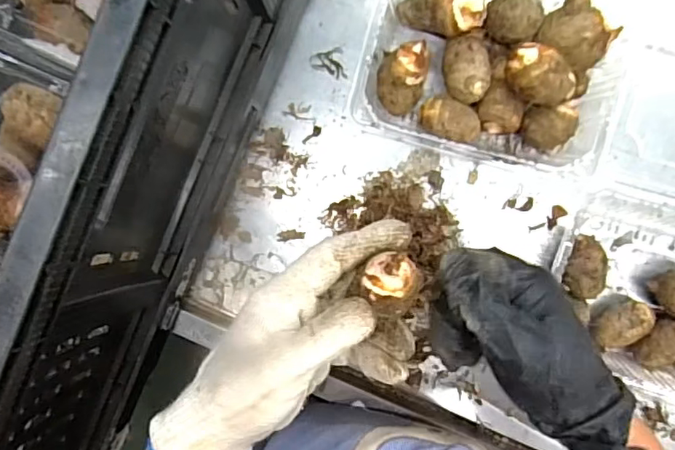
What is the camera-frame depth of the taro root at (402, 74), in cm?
40.0
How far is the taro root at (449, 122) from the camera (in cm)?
40.6
